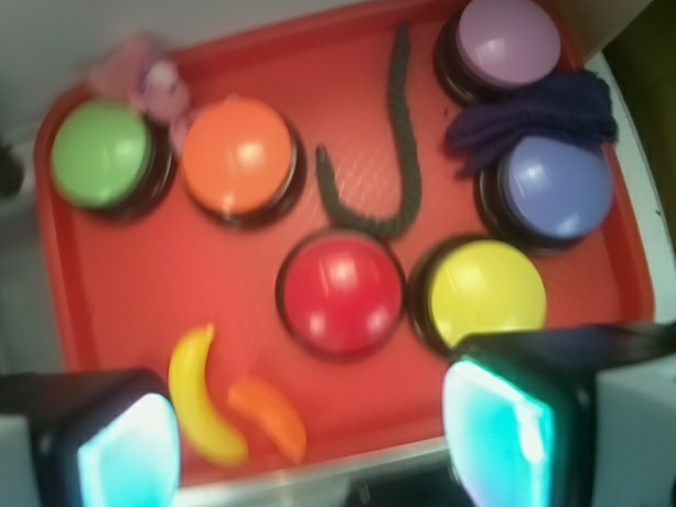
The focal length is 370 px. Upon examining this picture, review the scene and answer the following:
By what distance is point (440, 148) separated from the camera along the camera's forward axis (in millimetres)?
263

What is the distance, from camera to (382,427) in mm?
241

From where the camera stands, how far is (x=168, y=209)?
0.255 m

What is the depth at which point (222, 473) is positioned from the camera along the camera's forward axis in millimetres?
231

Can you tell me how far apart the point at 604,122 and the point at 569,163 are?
0.030 meters

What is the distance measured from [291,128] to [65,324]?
0.208 metres

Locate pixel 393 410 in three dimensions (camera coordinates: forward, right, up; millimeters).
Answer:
(243, 37, -106)

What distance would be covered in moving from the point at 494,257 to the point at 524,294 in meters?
0.029

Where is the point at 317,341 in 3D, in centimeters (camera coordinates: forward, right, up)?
(22.3, -1.3, -5.4)

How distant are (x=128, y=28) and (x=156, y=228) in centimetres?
13.4

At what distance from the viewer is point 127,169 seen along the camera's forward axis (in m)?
0.228

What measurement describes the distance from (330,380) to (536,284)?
0.476 ft

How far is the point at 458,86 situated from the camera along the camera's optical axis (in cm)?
25.8

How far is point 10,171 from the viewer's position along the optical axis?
0.819 ft

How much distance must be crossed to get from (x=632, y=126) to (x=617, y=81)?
0.131 ft

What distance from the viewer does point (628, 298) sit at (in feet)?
0.811

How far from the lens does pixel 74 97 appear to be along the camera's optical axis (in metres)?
0.246

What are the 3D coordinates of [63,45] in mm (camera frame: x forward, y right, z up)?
(213, -179, 137)
